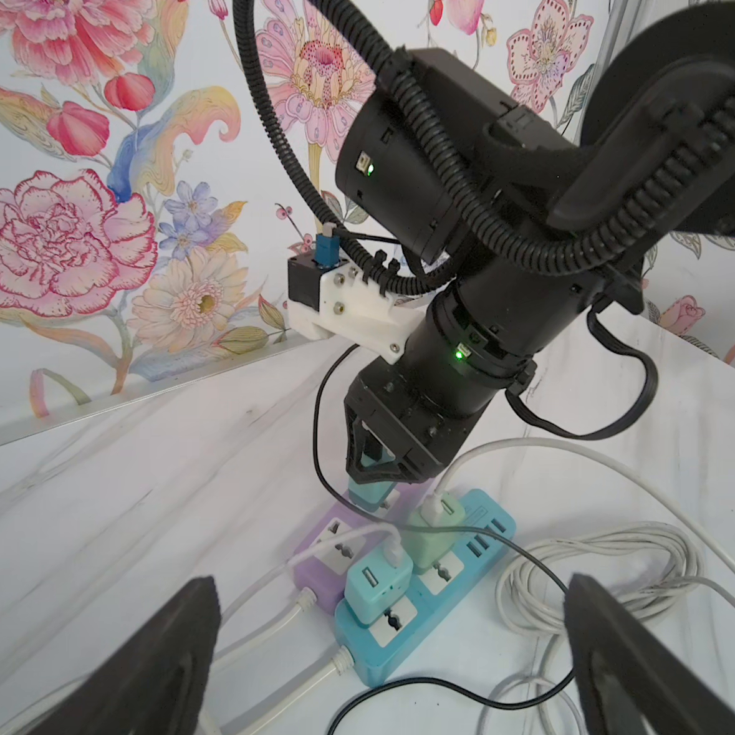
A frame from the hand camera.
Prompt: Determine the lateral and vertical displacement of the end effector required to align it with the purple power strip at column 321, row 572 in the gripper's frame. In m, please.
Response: Left: 0.052 metres and down: 0.177 metres

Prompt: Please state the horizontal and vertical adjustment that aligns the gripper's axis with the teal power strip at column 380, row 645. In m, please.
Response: Left: 0.008 metres and down: 0.187 metres

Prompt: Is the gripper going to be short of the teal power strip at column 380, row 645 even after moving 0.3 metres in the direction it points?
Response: Nope

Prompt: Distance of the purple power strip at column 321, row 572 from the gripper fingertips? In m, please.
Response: 0.236 metres

